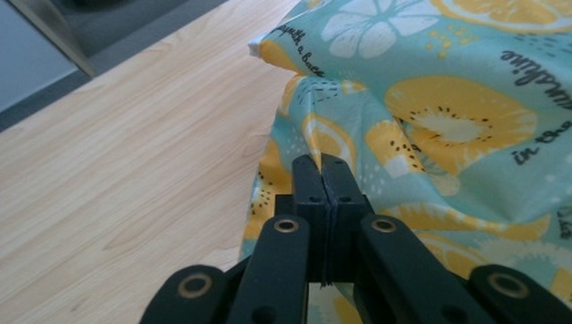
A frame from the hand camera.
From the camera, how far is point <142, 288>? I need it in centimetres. It's about 20.2 cm away.
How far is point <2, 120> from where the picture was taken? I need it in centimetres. That's 105.9 cm.
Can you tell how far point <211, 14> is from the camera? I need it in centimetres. I'd estimate 33.0 cm.
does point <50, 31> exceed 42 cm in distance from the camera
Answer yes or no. Yes.
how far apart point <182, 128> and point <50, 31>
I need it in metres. Around 1.117 m, point to point.
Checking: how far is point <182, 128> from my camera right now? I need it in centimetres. Looks like 26.1 cm.
